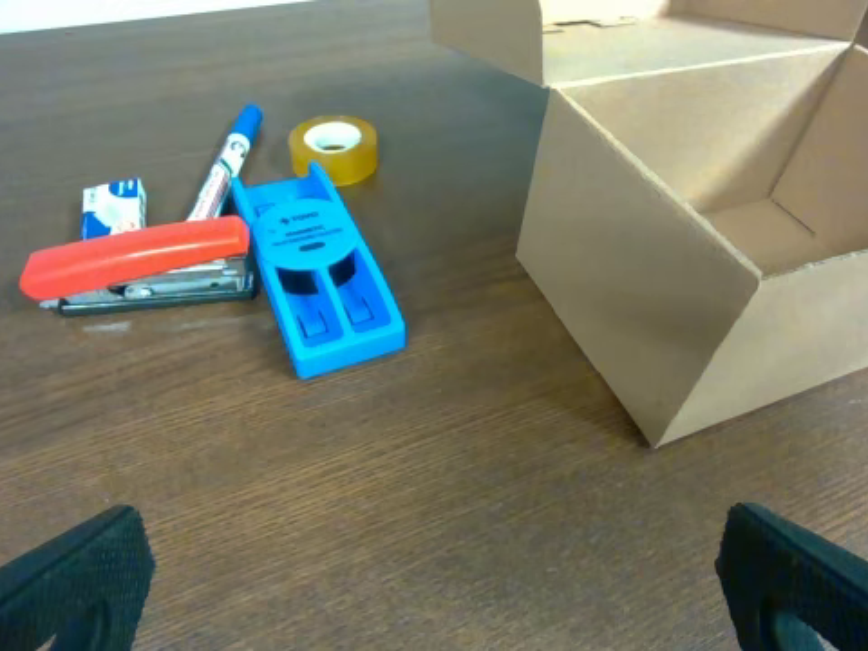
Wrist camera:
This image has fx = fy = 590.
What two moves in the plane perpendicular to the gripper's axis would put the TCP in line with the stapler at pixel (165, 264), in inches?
Go 5.1 in left and 0.8 in down.
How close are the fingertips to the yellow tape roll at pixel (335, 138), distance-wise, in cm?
Around 32.7 cm, I'd say.
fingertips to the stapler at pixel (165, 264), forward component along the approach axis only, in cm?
Roughly 18.6 cm ahead of the tips.
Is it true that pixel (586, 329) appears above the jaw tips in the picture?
Yes.
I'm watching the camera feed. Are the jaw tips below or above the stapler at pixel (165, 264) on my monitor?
In the frame, the jaw tips are below the stapler at pixel (165, 264).
